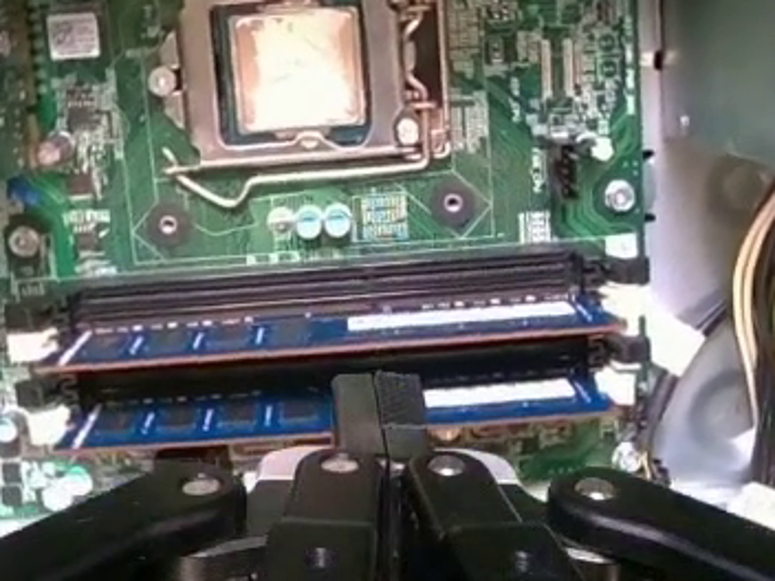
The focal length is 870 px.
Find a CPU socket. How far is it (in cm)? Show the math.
Location: (300, 71)
Edge pixels: (153, 89), (442, 62)
Apparent span = sqrt((442 - 153)**2 + (89 - 62)**2) = 290 px
Real span ~ 7.4 cm
Depth = focal length * real span / apparent span = 870 * 7.4 / 290 = 22.2 cm
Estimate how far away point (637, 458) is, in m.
0.236
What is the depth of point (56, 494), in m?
0.239
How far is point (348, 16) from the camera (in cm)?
21.6
